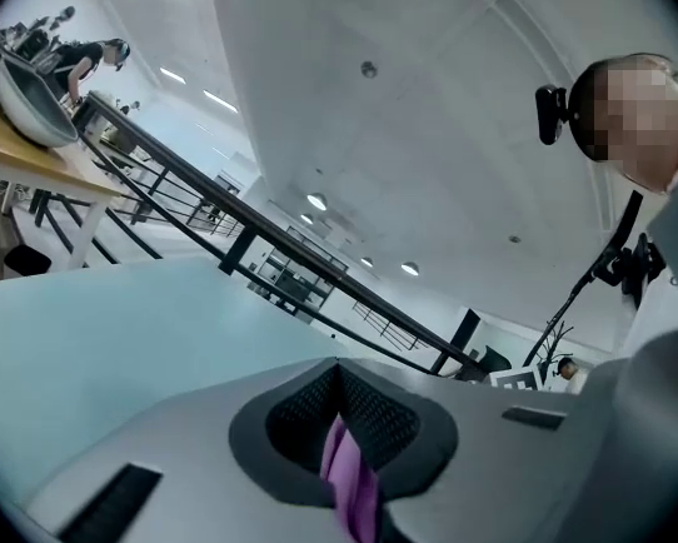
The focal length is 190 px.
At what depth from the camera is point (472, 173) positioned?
8.016 feet

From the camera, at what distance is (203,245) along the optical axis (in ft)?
2.377

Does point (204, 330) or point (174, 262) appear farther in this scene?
point (174, 262)

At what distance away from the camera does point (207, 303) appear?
0.401 metres

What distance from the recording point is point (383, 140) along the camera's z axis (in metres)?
2.900

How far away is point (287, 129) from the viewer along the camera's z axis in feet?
10.121

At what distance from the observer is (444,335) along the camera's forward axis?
442.0 cm

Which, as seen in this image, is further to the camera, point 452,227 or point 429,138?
point 452,227

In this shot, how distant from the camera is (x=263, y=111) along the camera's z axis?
226.3 centimetres

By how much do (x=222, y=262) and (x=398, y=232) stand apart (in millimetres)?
5140

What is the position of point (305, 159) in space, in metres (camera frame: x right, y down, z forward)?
(-0.879, -2.932, 4.447)

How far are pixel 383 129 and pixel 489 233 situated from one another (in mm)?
2900

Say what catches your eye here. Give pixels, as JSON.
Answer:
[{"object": "thin purple strip", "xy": [350, 491]}]

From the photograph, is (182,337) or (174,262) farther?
(174,262)

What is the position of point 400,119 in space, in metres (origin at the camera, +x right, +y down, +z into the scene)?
(0.961, -2.349, 2.341)

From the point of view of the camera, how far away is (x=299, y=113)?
2.783 metres

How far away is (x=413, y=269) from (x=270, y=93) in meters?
4.739

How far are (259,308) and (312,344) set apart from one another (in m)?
0.214
